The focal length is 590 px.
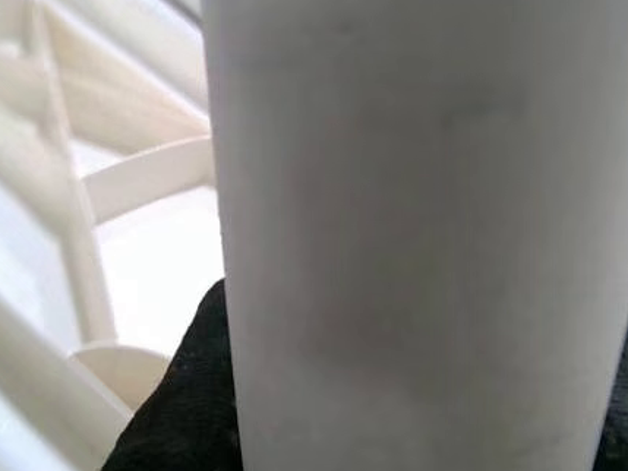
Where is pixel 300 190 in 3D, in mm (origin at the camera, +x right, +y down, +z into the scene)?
(-1, -4, 54)

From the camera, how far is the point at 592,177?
0.171ft

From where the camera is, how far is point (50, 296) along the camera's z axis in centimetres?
24.8

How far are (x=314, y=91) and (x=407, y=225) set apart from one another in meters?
0.014

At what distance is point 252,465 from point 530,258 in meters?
0.033

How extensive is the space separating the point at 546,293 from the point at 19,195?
290mm

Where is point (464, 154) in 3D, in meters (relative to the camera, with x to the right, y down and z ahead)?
(0.013, -0.007, 0.050)

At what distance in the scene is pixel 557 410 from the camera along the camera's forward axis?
2.04 inches

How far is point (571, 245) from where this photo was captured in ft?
0.176

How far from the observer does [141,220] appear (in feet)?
1.007

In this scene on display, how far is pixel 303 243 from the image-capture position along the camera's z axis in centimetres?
5.5

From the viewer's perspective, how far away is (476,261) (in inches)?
2.08

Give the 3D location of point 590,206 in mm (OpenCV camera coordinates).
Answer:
(25, -3, 53)

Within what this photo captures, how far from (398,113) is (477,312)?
0.019 meters

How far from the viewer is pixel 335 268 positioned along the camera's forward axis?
0.054 m

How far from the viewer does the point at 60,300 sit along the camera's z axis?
25.1 cm

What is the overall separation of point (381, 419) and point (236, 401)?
0.72 inches

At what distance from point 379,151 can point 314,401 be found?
0.023m
